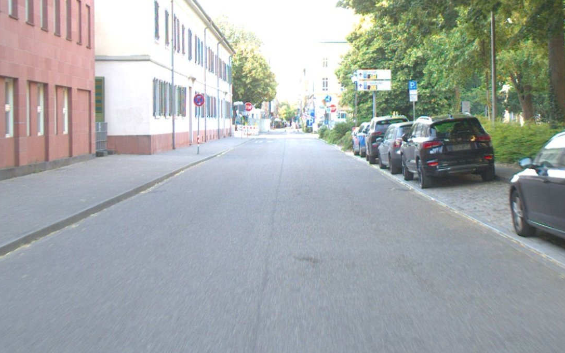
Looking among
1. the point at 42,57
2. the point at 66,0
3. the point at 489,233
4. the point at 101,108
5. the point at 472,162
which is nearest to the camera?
the point at 489,233

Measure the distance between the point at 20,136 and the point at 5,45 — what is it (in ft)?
8.37

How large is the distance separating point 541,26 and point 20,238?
14666mm

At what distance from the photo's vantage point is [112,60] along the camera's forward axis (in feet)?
120

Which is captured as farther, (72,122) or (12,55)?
(72,122)

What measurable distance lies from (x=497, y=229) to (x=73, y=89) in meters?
20.0

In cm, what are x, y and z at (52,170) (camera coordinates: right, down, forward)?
(-699, -20, 2604)

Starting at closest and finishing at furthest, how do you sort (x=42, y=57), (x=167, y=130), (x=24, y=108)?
1. (x=24, y=108)
2. (x=42, y=57)
3. (x=167, y=130)

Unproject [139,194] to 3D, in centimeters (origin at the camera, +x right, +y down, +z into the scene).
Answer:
(-319, 39, 1912)

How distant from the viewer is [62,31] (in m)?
27.4

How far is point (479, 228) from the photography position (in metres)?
12.3

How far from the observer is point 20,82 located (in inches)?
903

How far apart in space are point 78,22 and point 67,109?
314cm

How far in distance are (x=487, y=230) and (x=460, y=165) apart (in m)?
7.55

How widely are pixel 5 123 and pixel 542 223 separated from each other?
1575 centimetres

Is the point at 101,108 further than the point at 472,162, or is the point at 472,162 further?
the point at 101,108

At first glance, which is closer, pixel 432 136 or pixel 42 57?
pixel 432 136

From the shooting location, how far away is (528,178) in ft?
36.0

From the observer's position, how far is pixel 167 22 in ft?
137

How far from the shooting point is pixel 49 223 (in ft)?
41.9

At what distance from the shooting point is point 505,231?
1192cm

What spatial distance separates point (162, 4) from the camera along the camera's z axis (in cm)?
4007

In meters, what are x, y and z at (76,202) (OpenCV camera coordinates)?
(-3.83, 0.46, 15.93)
